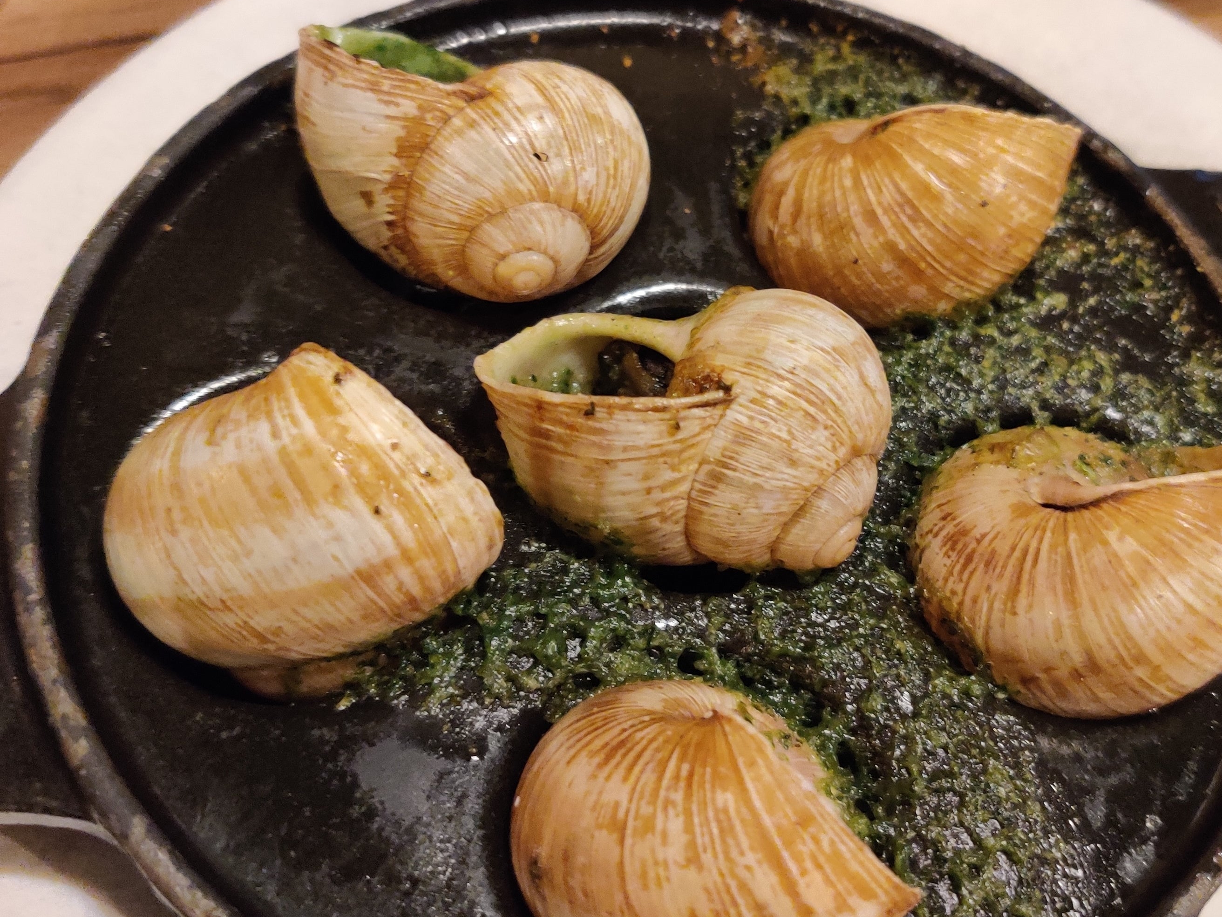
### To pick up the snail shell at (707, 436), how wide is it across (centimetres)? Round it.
3 cm

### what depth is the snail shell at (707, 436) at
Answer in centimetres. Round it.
13 cm

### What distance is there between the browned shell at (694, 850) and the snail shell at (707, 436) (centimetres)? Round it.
4 cm

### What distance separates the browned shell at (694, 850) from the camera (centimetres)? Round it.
12 cm

